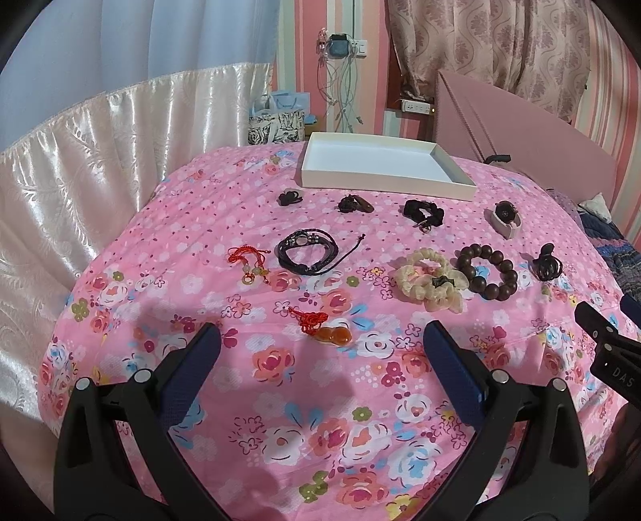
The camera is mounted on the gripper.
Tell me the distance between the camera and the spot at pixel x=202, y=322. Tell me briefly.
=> 22.2 centimeters or so.
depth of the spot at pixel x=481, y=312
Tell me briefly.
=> The depth is 22.5 centimeters.
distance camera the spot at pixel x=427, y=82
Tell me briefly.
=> Looks like 93.4 centimeters.
